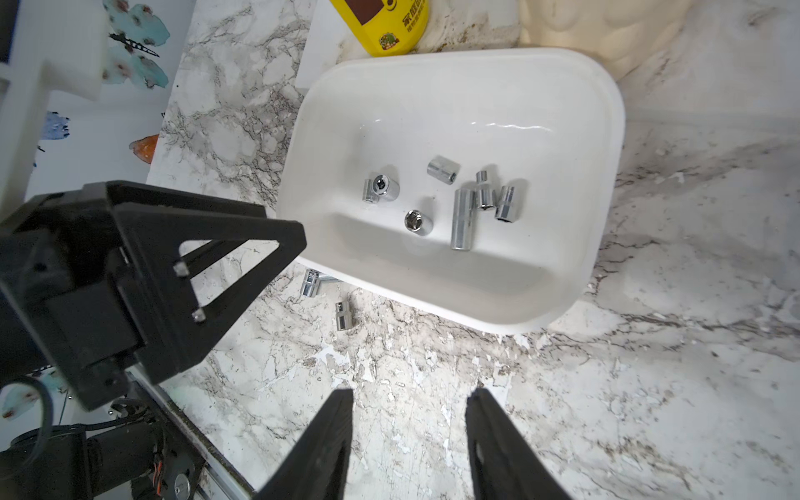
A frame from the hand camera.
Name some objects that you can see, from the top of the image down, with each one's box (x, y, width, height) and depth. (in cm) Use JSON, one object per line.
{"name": "yellow bottle", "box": [330, 0, 99, 57], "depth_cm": 23.7}
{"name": "beige container", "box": [519, 0, 174, 80], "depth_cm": 15.4}
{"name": "white plastic tray", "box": [277, 48, 348, 286], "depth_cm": 28.7}
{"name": "silver metal socket", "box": [427, 155, 33, 30], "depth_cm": 25.3}
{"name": "silver metal socket", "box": [476, 170, 21, 40], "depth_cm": 22.7}
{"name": "silver metal socket", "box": [372, 174, 28, 27], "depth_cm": 25.8}
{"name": "silver metal socket", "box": [362, 178, 17, 25], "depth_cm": 27.6}
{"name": "silver metal socket", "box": [495, 186, 23, 36], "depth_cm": 21.8}
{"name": "silver metal socket", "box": [450, 188, 26, 63], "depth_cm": 23.2}
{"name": "silver metal socket", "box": [404, 210, 29, 26], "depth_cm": 25.1}
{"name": "silver metal socket", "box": [335, 301, 19, 30], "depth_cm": 27.2}

